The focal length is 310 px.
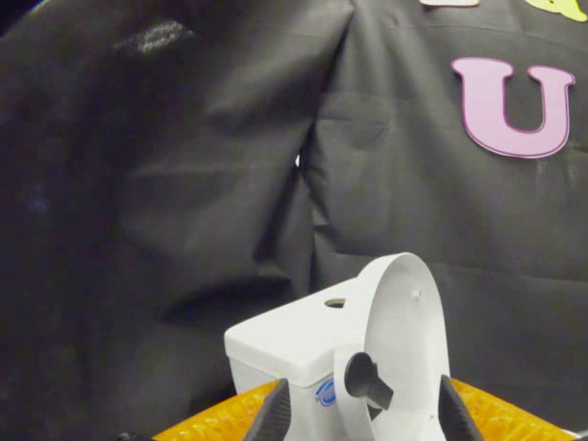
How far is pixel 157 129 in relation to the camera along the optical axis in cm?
40.6

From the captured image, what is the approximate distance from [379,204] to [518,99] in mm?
459

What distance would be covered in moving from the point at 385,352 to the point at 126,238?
0.40 m

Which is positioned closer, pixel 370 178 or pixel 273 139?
pixel 273 139

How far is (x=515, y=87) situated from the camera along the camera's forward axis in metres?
0.55

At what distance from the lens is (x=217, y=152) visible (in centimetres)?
47.4

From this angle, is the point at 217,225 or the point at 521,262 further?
the point at 521,262

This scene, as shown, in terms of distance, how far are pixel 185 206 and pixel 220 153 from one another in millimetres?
113

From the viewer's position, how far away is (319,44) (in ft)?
2.05

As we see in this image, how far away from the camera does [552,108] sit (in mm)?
507

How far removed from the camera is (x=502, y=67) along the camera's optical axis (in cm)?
55.6

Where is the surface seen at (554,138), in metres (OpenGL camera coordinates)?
(0.568, 0.253, -0.517)

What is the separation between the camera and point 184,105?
1.418ft

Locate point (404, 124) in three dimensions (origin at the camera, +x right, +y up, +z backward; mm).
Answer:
(248, 272, -689)

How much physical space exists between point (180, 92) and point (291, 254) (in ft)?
1.36

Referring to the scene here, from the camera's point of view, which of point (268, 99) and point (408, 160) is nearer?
point (268, 99)

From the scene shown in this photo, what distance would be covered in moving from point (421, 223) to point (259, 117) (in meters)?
0.44

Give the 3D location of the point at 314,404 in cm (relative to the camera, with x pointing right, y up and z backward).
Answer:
(0.9, -20.2, -25.6)

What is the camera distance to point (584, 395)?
1.475ft

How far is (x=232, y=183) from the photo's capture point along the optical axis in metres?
0.49

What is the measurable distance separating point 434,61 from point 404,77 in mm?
95
